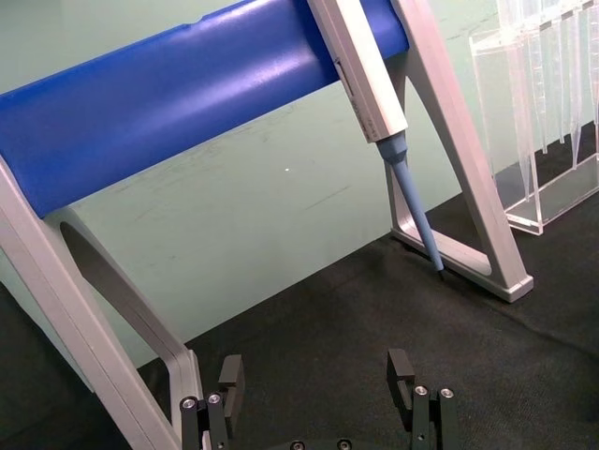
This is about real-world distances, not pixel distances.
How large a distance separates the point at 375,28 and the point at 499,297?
232 millimetres

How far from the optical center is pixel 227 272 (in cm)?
73.3

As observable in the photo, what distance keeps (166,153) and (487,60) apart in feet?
0.923

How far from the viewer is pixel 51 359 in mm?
634

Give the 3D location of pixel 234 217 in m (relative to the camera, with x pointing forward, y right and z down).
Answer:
(0.704, -0.127, -0.003)

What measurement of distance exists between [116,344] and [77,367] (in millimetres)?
575

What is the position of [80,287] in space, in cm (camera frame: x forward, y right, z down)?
(21.7, -13.1, 4.0)

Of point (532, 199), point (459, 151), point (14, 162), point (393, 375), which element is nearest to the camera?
point (393, 375)

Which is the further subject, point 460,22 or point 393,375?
point 460,22

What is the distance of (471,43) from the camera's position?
321 millimetres

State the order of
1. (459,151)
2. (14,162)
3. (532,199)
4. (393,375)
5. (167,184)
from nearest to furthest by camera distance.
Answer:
(393,375) < (14,162) < (459,151) < (532,199) < (167,184)

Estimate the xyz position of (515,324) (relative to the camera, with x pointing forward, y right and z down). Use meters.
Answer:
(0.276, 0.162, 0.079)

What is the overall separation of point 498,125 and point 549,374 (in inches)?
8.60

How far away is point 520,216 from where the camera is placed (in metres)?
0.369

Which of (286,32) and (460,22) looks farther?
(460,22)

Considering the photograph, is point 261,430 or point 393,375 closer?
point 393,375

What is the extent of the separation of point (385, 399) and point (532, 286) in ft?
0.500

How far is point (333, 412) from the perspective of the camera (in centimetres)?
27.1

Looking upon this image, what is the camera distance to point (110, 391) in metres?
0.220

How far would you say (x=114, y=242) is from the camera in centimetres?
64.7

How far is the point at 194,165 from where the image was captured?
2.144ft

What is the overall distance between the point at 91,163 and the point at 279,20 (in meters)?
0.148

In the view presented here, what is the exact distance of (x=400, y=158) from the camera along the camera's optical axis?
0.812 feet
